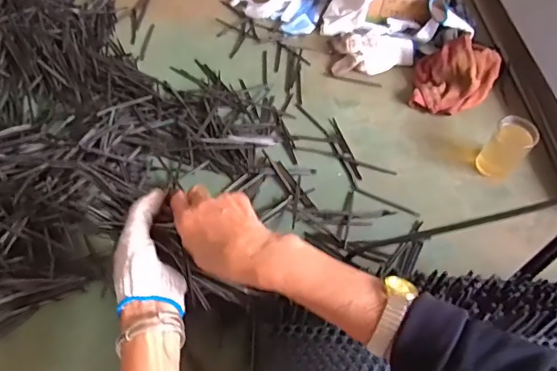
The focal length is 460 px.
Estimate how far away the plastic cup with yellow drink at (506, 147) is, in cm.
69.6
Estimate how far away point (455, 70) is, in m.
0.76
